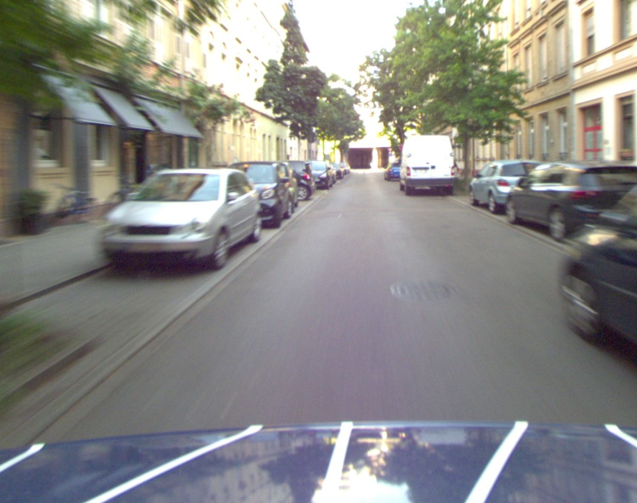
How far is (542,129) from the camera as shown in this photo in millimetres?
22976

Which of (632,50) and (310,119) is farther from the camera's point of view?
(310,119)

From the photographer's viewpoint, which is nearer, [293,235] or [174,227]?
[174,227]

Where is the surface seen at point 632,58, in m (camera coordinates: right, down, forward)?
(9.65, -5.89, 14.55)

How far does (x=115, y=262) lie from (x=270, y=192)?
211 inches

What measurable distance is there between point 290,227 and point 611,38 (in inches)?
488

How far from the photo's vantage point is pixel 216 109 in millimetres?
19039

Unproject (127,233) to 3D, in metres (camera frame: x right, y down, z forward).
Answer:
(-2.50, -0.28, 7.01)

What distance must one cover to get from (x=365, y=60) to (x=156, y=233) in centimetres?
4906

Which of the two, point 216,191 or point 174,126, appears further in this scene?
point 174,126

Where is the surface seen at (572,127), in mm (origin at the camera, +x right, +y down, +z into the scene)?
(9985, -4844, 19192)

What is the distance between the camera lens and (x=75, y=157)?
39.8ft

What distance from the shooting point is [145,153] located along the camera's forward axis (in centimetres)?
1593

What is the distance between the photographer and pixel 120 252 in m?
6.93

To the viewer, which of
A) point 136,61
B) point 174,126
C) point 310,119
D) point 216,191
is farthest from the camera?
point 310,119

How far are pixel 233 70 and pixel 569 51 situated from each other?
1586cm

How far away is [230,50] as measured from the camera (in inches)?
979

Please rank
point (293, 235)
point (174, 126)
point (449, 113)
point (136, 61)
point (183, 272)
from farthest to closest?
point (449, 113)
point (174, 126)
point (136, 61)
point (293, 235)
point (183, 272)

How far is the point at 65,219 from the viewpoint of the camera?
11.4 m

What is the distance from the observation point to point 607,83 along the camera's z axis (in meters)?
16.1

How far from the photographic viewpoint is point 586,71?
696 inches

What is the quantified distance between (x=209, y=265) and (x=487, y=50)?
18083mm

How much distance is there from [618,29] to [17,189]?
684 inches
